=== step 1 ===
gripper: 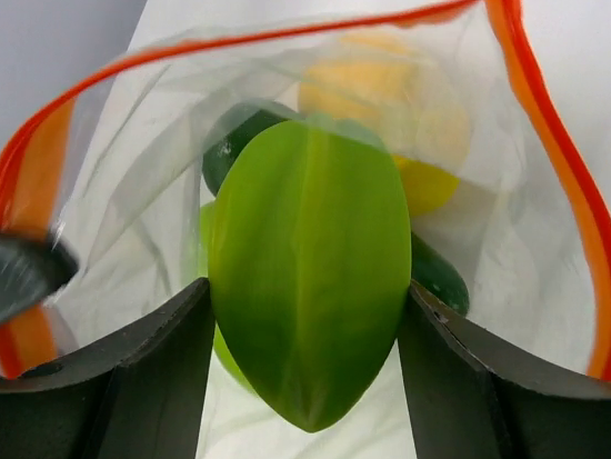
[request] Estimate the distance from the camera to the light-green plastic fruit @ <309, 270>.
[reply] It's roughly 11.7 centimetres from the lens.
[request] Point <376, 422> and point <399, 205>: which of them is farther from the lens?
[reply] Point <376, 422>, I'd say.
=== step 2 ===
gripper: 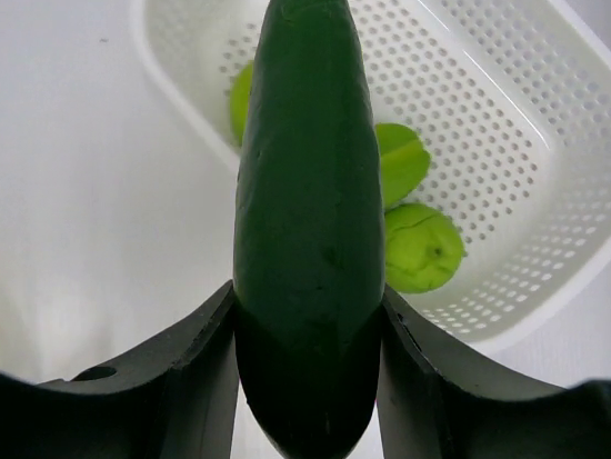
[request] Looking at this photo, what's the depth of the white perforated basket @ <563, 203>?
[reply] It's about 34.6 centimetres away.
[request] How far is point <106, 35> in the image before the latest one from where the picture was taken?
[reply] Roughly 59.9 centimetres.
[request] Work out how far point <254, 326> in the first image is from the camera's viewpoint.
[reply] It's about 12.3 centimetres away.
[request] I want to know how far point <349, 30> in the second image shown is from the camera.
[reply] About 12.2 centimetres.
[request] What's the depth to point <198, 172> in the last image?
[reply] I'd estimate 36.5 centimetres.
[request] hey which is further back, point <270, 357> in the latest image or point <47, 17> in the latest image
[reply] My answer is point <47, 17> in the latest image.
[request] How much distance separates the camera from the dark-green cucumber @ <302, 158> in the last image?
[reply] The depth is 10.9 centimetres.
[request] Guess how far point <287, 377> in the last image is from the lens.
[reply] That's 10.4 centimetres.
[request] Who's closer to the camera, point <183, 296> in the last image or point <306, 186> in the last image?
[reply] It's point <306, 186> in the last image.
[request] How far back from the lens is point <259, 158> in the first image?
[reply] Roughly 12.7 centimetres.
